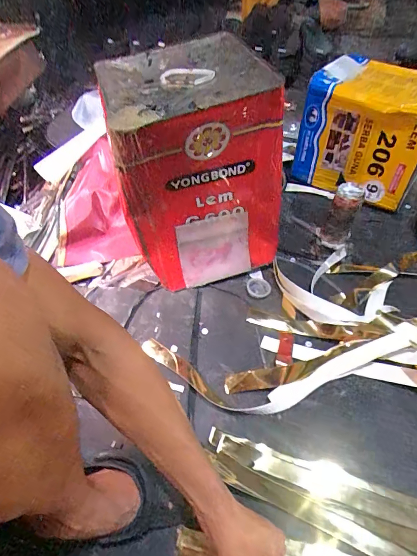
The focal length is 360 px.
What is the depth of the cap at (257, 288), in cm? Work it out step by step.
Edges: (246, 288), (271, 288)
Actual size ≈ 5.0 cm
Size in the image = 271 − 246 = 25 px
Depth = focal length × actual size / size in the image = 360 × 5.0 / 25 = 72.0 cm
